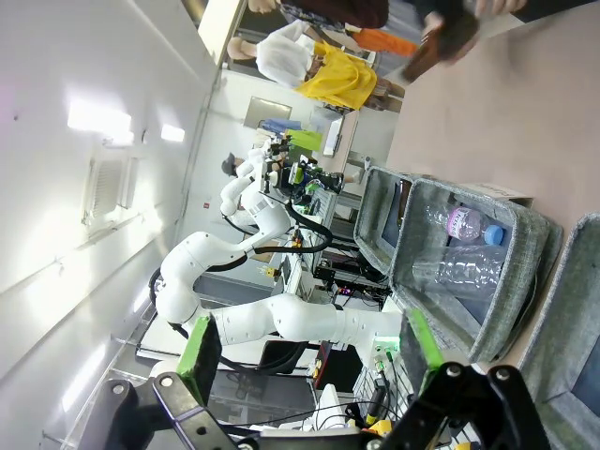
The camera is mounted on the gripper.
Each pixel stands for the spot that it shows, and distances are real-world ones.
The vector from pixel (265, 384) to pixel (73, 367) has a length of 7.2 feet.
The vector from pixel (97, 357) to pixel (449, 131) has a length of 12.4 feet.
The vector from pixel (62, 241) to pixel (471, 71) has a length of 9.1 feet.
